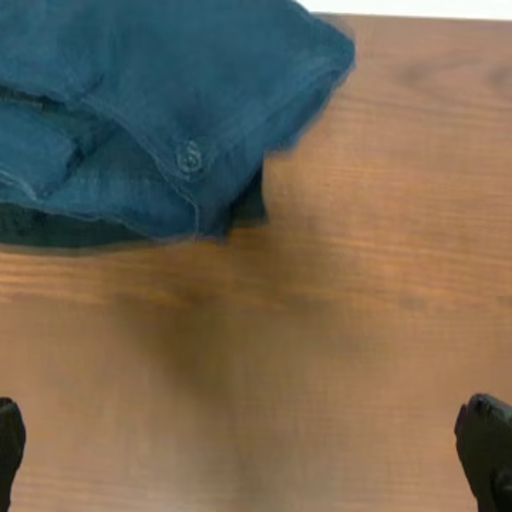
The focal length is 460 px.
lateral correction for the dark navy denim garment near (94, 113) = 9.2 cm to the left
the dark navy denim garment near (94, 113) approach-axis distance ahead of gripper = 22.6 cm
